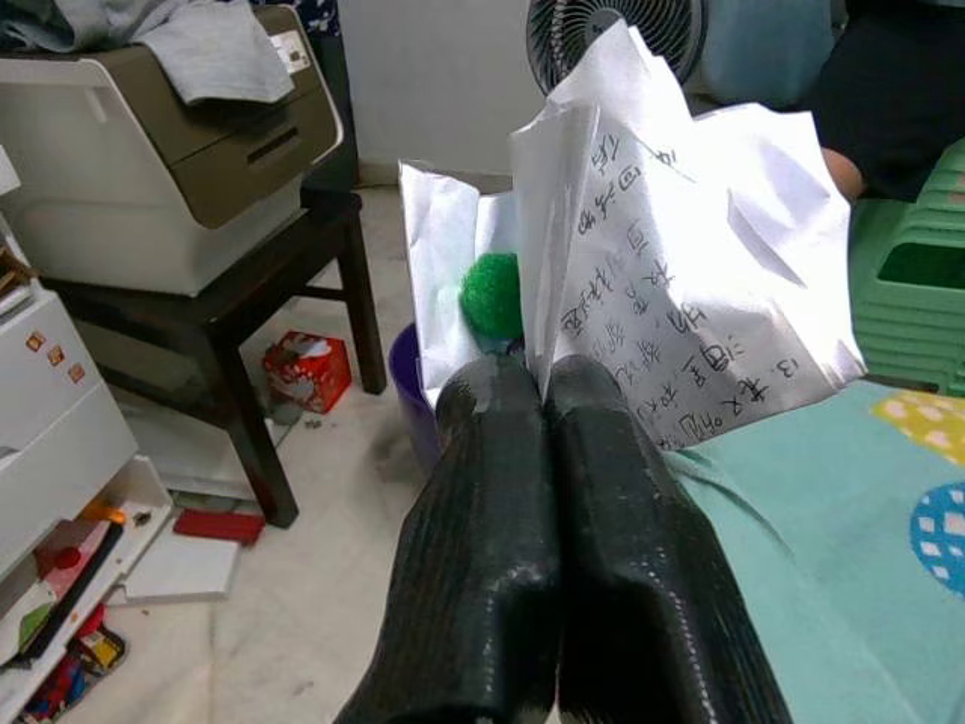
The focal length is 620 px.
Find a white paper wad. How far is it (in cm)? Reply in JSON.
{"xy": [679, 240], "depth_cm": 10.3}
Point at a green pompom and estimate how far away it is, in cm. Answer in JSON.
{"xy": [490, 285], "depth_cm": 11.9}
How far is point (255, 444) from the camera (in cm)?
94.1
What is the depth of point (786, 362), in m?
0.100
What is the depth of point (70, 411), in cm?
84.9
